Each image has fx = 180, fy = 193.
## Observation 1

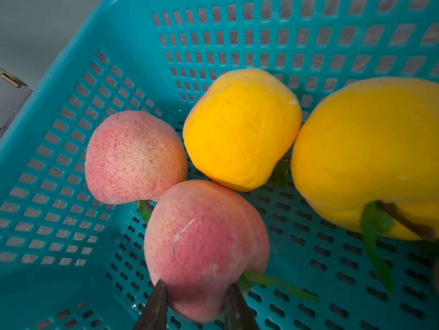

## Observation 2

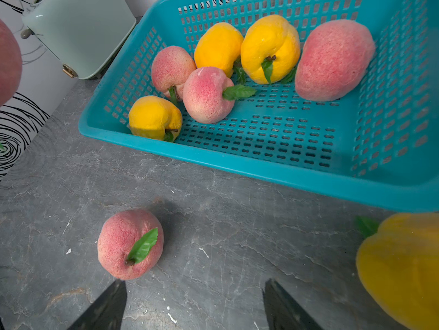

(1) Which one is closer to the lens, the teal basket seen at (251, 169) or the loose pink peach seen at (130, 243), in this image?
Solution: Going with the teal basket.
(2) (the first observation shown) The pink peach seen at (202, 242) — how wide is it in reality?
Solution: It measures about 5.7 cm.
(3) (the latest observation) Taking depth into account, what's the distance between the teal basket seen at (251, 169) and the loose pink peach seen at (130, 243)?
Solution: My estimate is 14.6 cm.
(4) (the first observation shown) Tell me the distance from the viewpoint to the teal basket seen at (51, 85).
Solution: It's 13.4 cm away.
